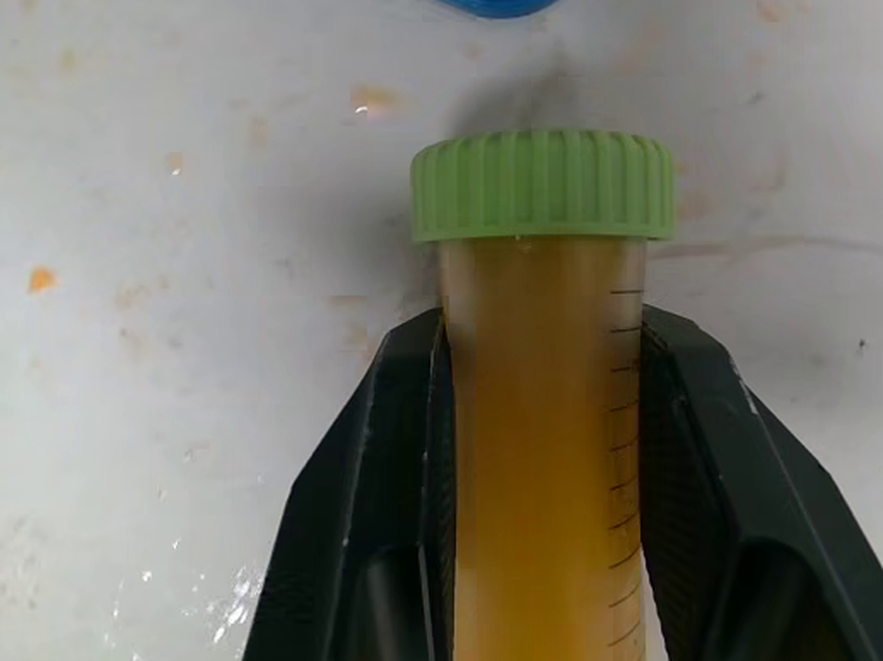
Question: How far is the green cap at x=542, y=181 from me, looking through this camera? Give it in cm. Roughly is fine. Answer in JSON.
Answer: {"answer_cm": 8}

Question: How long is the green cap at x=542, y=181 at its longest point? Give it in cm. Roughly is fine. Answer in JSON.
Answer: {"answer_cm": 3}

